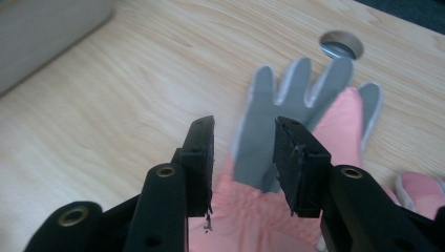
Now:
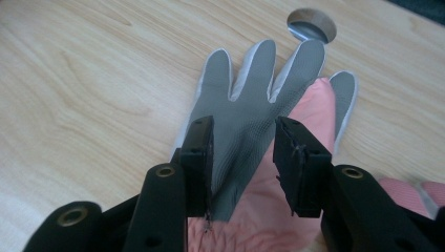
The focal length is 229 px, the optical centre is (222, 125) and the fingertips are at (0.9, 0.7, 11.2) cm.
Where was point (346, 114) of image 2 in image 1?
[372, 118]
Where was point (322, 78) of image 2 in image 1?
[351, 86]
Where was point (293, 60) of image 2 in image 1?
[325, 74]
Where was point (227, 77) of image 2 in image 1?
[271, 87]
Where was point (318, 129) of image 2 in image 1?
[347, 129]
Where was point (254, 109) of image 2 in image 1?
[294, 112]
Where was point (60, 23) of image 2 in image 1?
[137, 46]
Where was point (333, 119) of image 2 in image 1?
[360, 121]
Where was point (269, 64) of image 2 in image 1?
[305, 77]
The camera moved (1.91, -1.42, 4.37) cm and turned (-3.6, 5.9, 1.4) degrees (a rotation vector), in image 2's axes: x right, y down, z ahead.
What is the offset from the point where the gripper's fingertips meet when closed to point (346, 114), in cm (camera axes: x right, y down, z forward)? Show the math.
In image 1: (372, 118)
Lens distortion: small
With the camera's turn undone = (372, 118) rotated by (3.6, -5.9, -1.4) degrees = (340, 101)
Shift in y = 101 - 114 = -13 px
Pixels from centre = 101 - 125 = -24 px
Depth = (focal length * move down - pixels from centre * move ahead) / shift = (229 * (-1.42) - (-24) * 4.37) / (-13) = (-325.18 - (-104.88)) / (-13) = -220.3 / (-13) = 16.9 cm
Right of the camera = (x - centre x) * depth / focal length = (346 - 222) * 16.9 / 229 = 9.2 cm
Down from the camera = (y - centre y) * depth / focal length = (114 - 125) * 16.9 / 229 = -0.8 cm
From the fingertips = (right, down, depth) - fingertips = (9.2, -0.8, 16.9) - (0.9, 0.7, 11.2) = (8.3, -1.5, 5.7) cm
Between the fingers? no
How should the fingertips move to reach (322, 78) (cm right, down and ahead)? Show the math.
In image 1: (351, 86)
Lens distortion: small
With the camera's turn undone = (351, 86) rotated by (3.6, -5.9, -1.4) degrees = (322, 71)
Shift in y = 71 - 78 = -7 px, too small to triangulate
Depth by eye: about 13.1 cm
Right of the camera = (x - centre x) * depth / focal length = (322 - 222) * 13.1 / 229 = 5.7 cm
Down from the camera = (y - centre y) * depth / focal length = (78 - 125) * 13.1 / 229 = -2.7 cm
From the fingertips = (right, down, depth) - fingertips = (5.7, -2.7, 13.1) - (0.9, 0.7, 11.2) = (4.8, -3.4, 1.9) cm
Between the fingers? no
